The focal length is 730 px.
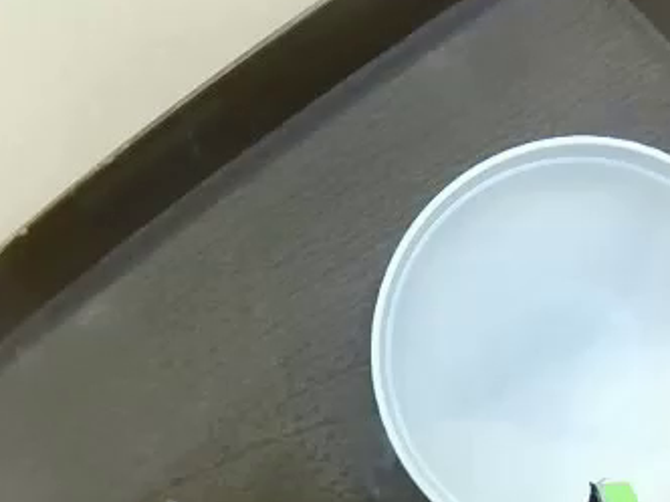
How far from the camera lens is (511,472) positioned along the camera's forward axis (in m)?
0.207

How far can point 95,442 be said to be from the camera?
0.833 ft

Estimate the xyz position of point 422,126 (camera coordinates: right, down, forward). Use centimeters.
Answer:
(3.1, -4.5, 25.7)

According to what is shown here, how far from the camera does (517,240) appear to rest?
0.699ft

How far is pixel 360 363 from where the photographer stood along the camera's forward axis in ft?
0.794

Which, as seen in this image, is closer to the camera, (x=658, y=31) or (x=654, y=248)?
(x=654, y=248)

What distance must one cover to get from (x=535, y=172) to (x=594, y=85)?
2.95 inches

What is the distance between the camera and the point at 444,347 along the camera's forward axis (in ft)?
0.691

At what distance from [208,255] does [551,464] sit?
0.138 metres

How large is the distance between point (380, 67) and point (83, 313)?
0.475 feet

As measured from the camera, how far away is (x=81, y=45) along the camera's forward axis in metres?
0.299

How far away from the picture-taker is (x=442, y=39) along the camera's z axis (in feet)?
0.864

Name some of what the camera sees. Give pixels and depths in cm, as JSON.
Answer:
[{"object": "dark grained mat", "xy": [208, 384], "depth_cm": 25.0}, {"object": "bowl", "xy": [580, 343], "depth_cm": 22.5}]

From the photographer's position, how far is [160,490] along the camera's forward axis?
9.66 inches

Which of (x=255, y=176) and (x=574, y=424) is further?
(x=255, y=176)

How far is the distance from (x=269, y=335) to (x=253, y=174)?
2.34 inches

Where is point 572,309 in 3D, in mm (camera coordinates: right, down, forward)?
(76, 19, 226)
